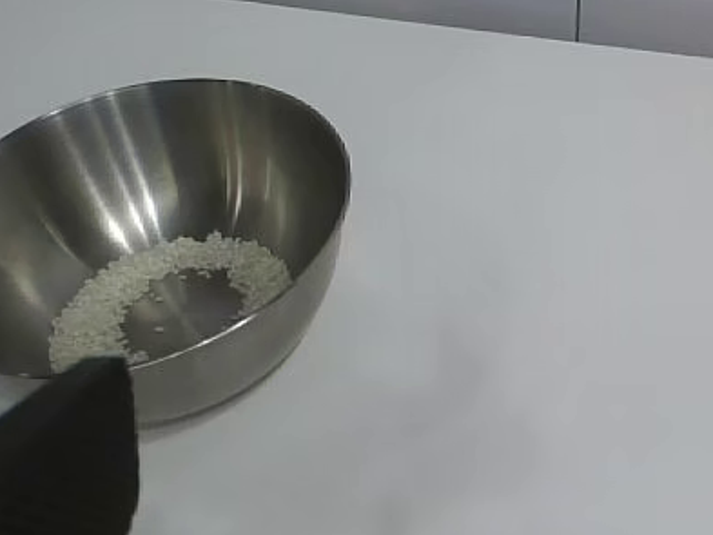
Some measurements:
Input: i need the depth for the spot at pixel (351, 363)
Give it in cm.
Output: 49.4 cm
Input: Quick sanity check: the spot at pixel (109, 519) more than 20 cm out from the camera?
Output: Nope
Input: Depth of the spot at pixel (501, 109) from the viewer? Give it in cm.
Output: 65.8 cm
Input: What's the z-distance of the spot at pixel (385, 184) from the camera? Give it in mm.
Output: 605 mm
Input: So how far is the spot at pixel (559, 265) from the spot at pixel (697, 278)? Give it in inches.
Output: 3.0 in
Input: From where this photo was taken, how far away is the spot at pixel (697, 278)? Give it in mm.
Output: 516 mm
